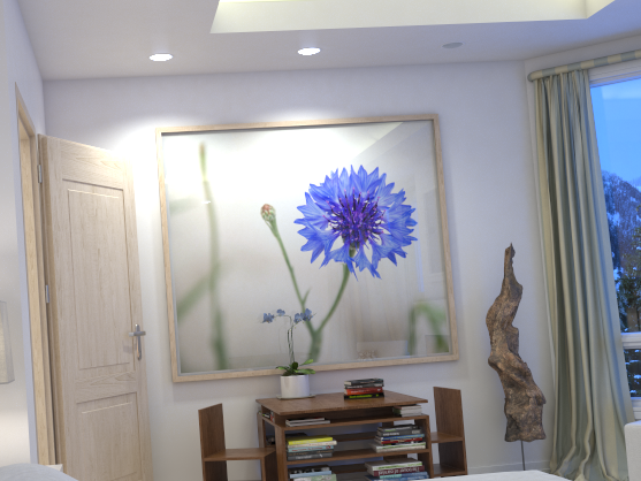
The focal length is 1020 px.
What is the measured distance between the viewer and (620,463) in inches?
231

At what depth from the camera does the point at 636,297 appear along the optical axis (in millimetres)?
6007

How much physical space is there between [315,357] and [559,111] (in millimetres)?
2036

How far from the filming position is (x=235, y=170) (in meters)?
5.90

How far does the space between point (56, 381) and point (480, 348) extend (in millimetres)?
2565

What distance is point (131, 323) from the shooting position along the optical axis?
5468mm

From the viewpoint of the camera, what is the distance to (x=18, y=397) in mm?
3555

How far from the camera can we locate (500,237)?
244 inches

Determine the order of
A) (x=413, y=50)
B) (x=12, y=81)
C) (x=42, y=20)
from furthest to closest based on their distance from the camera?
(x=413, y=50) > (x=42, y=20) > (x=12, y=81)

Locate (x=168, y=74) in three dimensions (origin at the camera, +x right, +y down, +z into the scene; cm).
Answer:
(-88, -96, 585)

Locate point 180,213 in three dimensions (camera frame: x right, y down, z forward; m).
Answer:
(-0.81, -0.16, 5.81)

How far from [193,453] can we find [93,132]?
1918mm

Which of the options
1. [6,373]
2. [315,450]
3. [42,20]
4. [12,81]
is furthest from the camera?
[315,450]

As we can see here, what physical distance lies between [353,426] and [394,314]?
0.69 meters

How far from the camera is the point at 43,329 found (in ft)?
15.5

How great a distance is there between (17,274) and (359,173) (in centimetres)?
283

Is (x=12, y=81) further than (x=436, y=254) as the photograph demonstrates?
No

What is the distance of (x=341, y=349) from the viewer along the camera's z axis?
593cm

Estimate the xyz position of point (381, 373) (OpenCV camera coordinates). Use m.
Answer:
(0.35, 0.78, 5.97)

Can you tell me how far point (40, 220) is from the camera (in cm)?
481

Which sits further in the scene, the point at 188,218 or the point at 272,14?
the point at 188,218

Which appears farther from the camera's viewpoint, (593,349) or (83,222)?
(593,349)

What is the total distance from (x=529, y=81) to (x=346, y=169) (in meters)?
1.25
